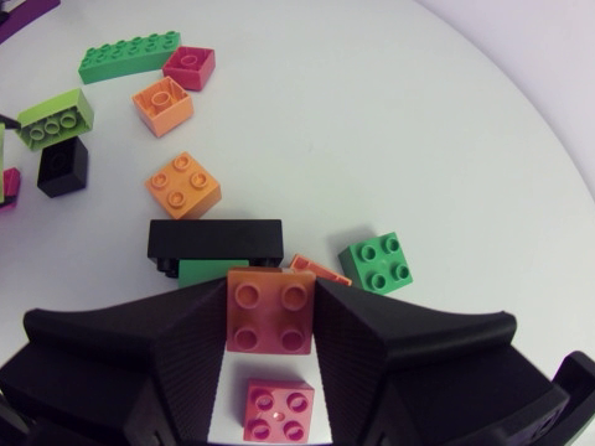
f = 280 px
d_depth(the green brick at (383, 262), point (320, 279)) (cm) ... 5
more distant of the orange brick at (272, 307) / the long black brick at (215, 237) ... long black brick
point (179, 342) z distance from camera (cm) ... 5
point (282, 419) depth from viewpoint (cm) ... 11
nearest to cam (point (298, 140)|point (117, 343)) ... point (117, 343)
